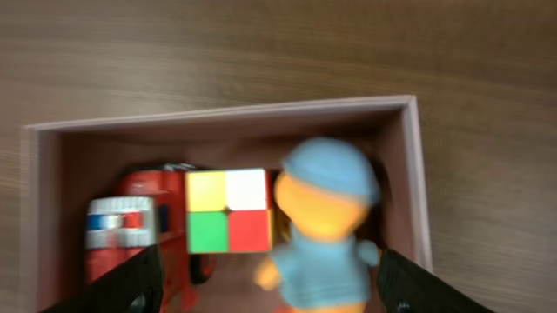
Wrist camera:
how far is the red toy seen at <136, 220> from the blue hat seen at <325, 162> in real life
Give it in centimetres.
11 cm
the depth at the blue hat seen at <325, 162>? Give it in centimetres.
14 cm
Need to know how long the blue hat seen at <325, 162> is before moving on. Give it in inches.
2 in
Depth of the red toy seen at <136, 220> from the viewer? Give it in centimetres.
16 cm
